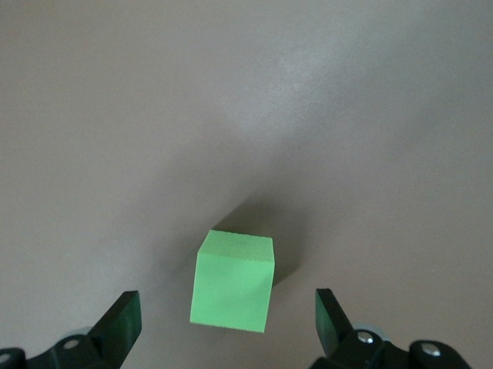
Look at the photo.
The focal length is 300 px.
end effector tip to the green block distance: 7.2 cm
